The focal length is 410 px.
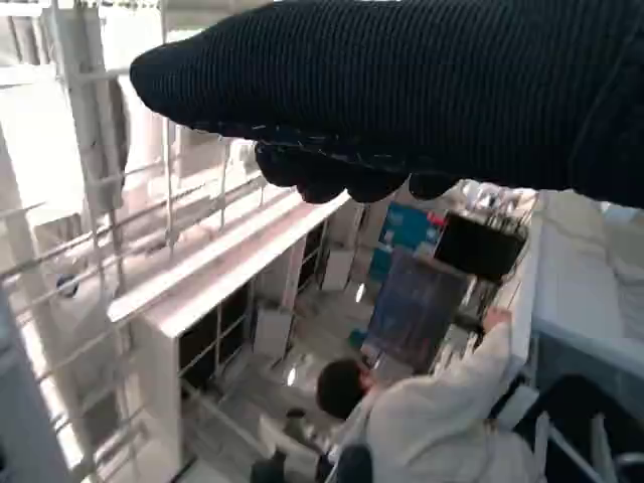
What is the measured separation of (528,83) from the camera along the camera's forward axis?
51mm

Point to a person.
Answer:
[433,427]
